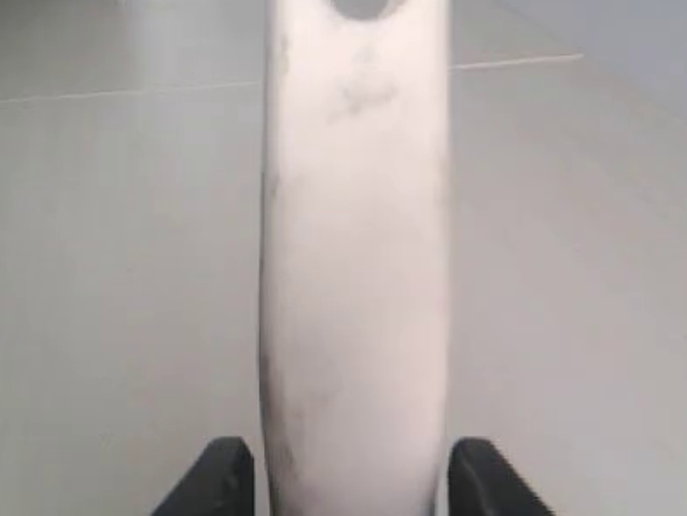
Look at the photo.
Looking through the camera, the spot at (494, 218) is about 21.8 in away.
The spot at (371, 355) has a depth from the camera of 3.8 in.
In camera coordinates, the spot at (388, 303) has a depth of 3.8 in.
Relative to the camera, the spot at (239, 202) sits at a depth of 22.8 in.
